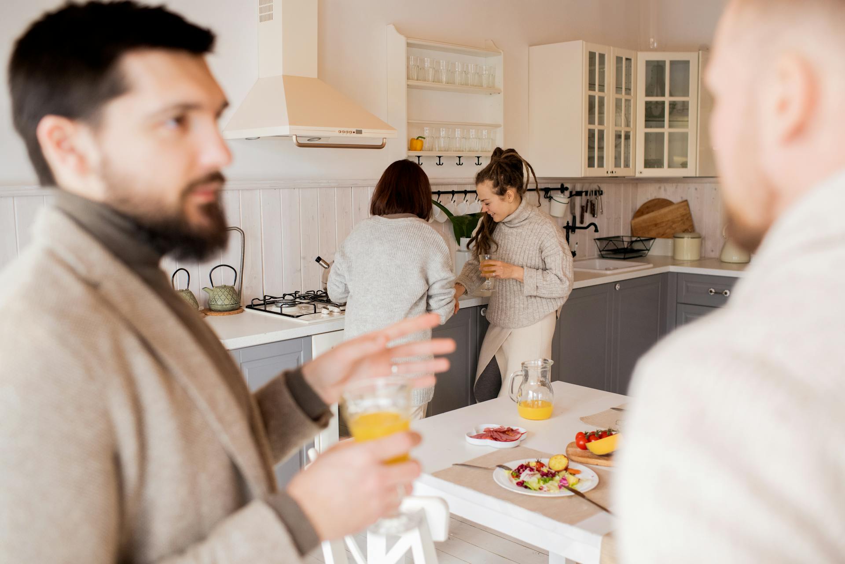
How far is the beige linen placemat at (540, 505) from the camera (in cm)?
164.2
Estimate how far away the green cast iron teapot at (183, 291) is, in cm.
314.8
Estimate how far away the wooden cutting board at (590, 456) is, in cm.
182.0
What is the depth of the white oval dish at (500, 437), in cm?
195.0
